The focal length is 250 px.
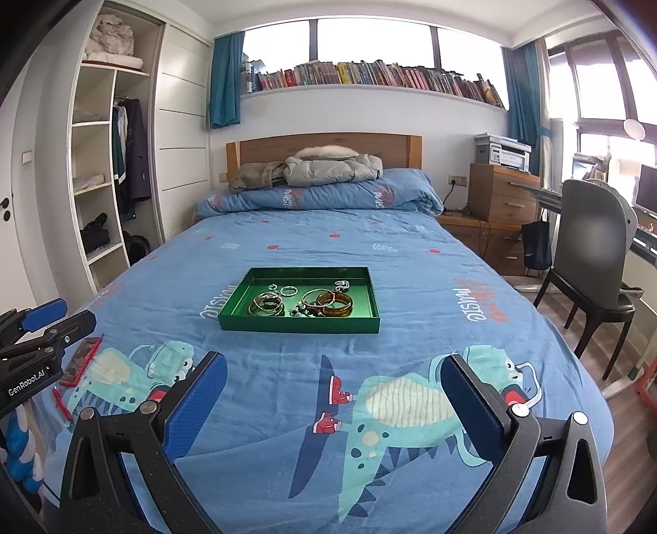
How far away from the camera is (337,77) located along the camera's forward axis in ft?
5.041

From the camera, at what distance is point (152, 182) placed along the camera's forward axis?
49.57 inches

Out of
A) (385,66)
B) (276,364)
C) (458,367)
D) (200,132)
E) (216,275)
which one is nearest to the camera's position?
(458,367)

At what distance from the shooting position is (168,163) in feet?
4.402

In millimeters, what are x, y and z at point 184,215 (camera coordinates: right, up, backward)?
(-1141, 488, -1635)

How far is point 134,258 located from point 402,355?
5.746 feet

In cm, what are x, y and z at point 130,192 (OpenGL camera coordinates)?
(-125.2, 53.8, -110.6)

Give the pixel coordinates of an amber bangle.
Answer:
(334,303)

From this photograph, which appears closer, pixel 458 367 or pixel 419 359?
pixel 458 367

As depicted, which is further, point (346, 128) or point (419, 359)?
point (346, 128)

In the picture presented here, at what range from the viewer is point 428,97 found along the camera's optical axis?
60.50 inches

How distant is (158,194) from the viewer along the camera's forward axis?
4.289 feet

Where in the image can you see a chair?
(591, 255)

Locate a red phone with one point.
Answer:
[80, 361]

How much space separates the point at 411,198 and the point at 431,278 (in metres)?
0.952

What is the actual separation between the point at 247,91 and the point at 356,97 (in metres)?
0.899

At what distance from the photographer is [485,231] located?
1.580 meters

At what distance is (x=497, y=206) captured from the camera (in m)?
1.507

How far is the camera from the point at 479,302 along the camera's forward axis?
521 mm

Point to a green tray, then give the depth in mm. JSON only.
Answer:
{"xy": [288, 323], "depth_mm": 436}

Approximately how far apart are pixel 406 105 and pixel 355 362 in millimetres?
2001
